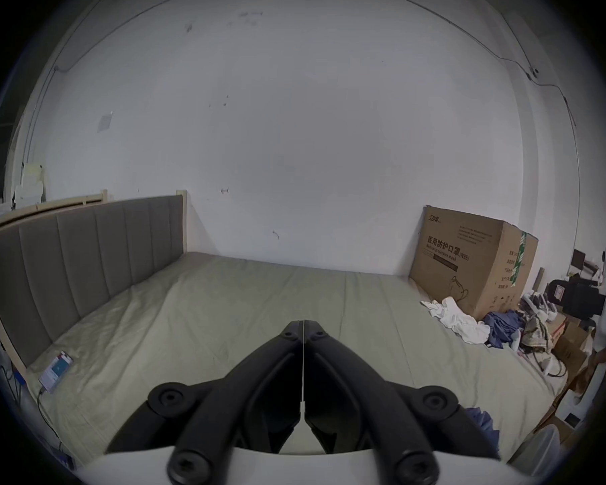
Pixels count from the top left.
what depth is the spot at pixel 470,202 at Estimated at 41.8 inches.
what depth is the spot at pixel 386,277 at Estimated at 43.8 inches.
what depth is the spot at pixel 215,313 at Estimated at 22.6 inches.
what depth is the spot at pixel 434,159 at Estimated at 38.9 inches.
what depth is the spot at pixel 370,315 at Estimated at 27.0 inches.
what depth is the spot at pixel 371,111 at Estimated at 36.2 inches.
